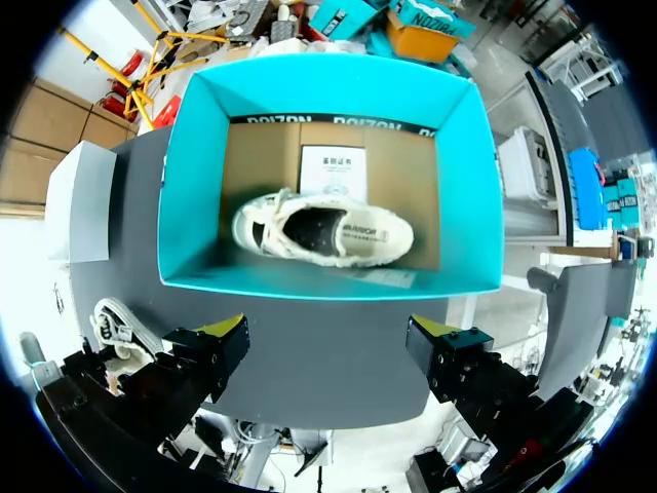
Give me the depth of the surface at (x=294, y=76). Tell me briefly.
Its depth is about 22.9cm.
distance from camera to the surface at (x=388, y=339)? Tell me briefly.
Close to 35.2cm.
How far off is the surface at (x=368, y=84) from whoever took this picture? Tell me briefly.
24.2cm.
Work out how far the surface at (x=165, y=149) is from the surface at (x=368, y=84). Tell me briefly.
I'd say 42.6cm.
